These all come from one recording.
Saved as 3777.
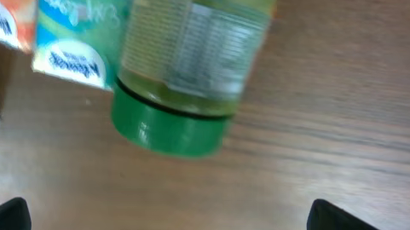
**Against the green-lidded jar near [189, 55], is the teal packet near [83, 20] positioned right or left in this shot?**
left

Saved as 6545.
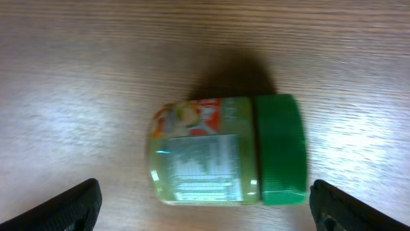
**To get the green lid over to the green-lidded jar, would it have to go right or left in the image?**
left

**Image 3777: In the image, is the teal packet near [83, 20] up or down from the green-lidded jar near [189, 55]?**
up

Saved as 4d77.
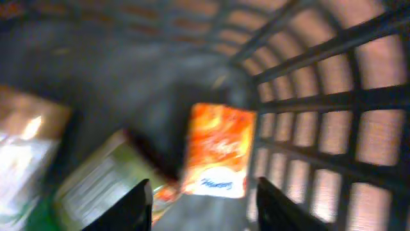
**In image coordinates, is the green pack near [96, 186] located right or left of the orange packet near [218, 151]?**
left

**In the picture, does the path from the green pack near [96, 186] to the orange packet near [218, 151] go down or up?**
up

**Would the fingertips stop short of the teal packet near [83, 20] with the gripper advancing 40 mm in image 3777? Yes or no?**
yes

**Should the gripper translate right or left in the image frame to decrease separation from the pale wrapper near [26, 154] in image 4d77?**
left

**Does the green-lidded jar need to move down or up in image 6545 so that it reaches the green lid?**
down

